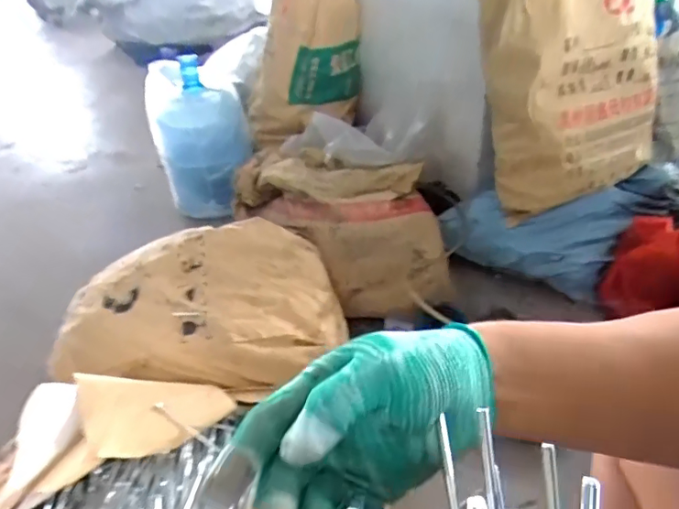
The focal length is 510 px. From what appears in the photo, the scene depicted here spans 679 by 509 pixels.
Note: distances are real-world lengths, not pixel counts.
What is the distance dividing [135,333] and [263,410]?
73.7 cm

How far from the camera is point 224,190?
1.580 m

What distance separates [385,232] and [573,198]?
42.6cm

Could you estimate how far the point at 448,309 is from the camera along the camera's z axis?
1084 mm

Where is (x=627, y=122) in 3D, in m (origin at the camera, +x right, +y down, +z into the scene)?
(0.634, -0.292, 1.122)

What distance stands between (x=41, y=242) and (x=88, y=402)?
1.411 m

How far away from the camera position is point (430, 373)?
0.876 feet

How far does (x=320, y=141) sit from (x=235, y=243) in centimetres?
59.5

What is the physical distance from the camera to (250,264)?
38.98 inches

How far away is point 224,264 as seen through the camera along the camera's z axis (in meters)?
0.987

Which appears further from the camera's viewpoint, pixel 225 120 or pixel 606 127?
pixel 225 120

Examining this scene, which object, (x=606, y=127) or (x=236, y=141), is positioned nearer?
(x=606, y=127)

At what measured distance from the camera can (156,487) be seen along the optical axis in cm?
80.1

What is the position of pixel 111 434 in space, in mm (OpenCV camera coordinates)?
(-341, 269, 762)

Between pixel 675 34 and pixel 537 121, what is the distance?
536 millimetres

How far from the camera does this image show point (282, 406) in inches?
10.65

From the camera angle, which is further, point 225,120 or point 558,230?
point 225,120

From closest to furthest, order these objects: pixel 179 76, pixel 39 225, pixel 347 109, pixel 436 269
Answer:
pixel 436 269, pixel 179 76, pixel 347 109, pixel 39 225

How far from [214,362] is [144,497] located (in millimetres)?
233

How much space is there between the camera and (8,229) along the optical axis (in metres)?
1.910

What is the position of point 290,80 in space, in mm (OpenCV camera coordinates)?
(-147, -519, 1514)

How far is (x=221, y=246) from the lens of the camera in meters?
1.000

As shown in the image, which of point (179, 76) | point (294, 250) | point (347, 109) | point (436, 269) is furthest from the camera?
point (347, 109)
